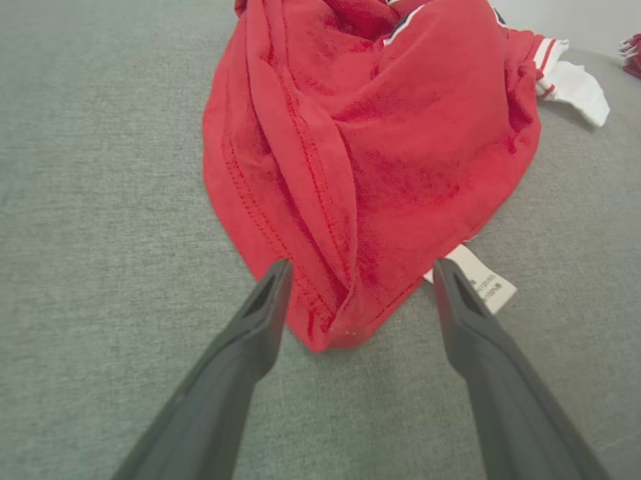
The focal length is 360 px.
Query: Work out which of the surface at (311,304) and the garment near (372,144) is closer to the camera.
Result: The surface at (311,304)
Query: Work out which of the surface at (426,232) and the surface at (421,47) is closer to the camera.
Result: The surface at (426,232)
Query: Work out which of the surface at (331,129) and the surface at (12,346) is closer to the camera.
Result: The surface at (12,346)
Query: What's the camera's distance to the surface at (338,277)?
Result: 13.4 cm
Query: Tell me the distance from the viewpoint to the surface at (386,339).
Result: 13.0 cm
